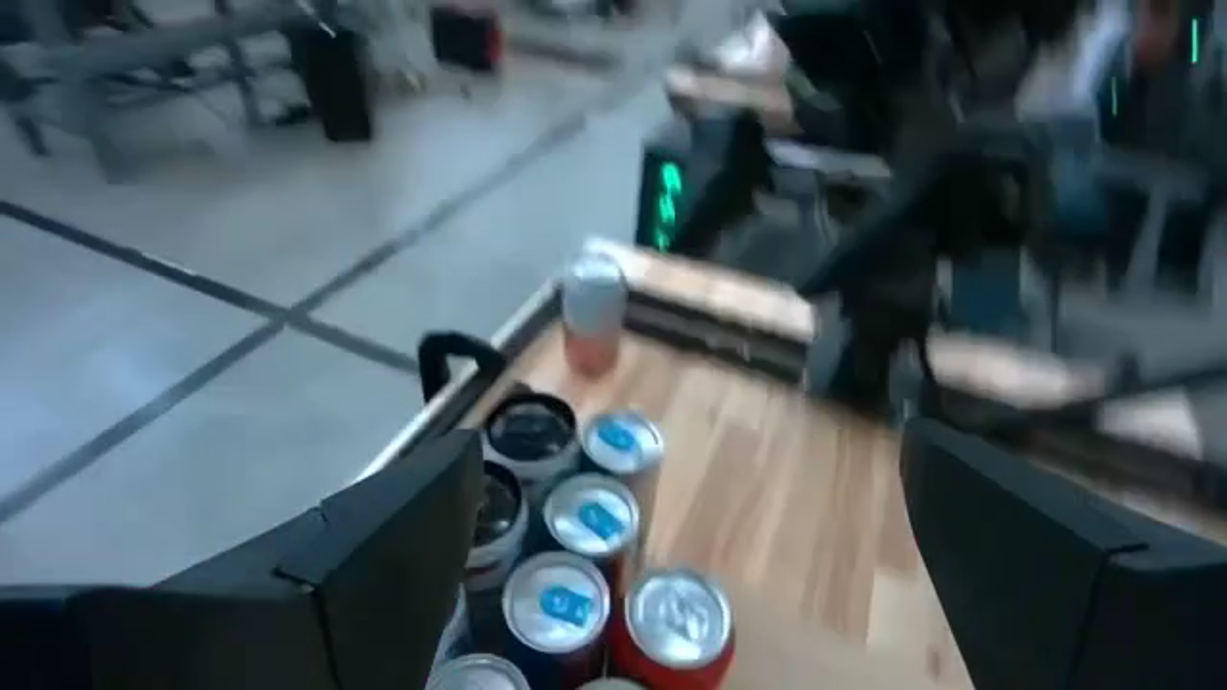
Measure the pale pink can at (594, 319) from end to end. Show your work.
True span ≈ 14.0 cm
Opposite edges: (594, 253), (594, 376)
Apparent span = 376 − 253 = 123 px
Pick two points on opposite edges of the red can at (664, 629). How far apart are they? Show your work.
True span ≈ 6.0 cm
Opposite edges: (612, 629), (733, 629)
Apparent span = 733 − 612 = 121 px
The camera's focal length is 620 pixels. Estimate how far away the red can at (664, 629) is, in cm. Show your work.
Depth = focal length × true span / apparent span = 620 × 6.0 / 121 = 30.7 cm
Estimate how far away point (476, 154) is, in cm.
339.2
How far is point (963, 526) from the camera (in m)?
0.085
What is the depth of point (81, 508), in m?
1.527
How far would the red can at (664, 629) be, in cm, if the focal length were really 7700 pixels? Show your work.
Depth = focal length × true span / apparent span = 7700 × 6.0 / 121 = 381.8 cm
